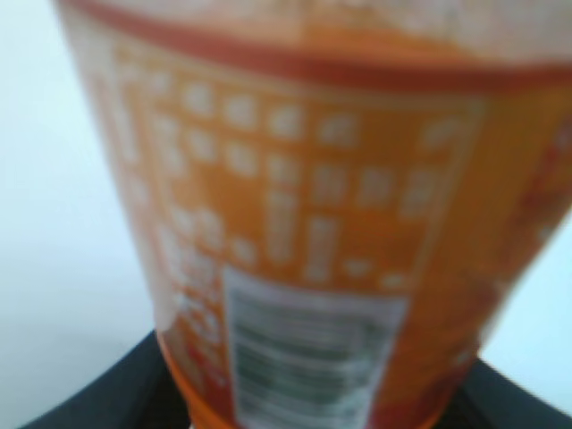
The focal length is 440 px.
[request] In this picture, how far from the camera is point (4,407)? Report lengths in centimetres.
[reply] 15.1
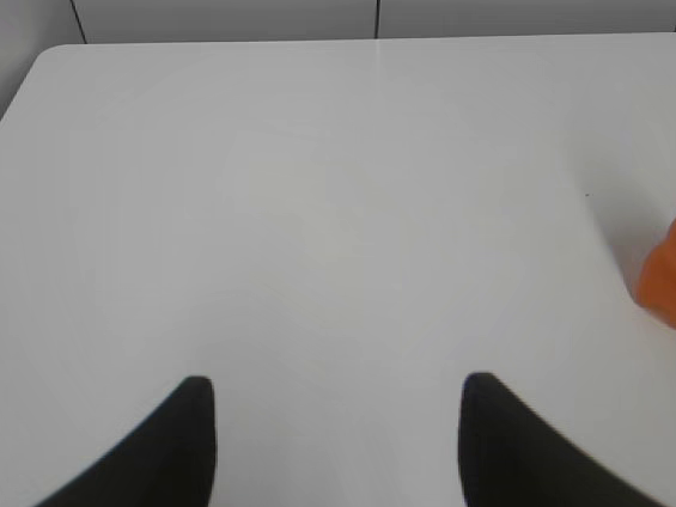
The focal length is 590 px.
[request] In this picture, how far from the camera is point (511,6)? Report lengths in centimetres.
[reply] 75.8
